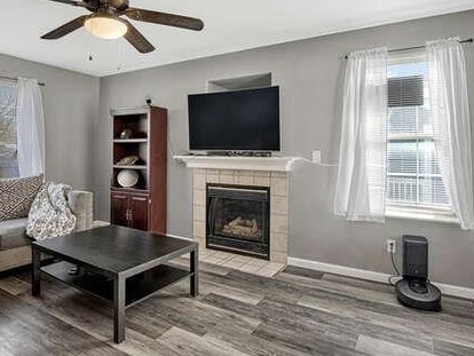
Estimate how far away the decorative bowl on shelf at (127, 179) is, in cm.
419.1
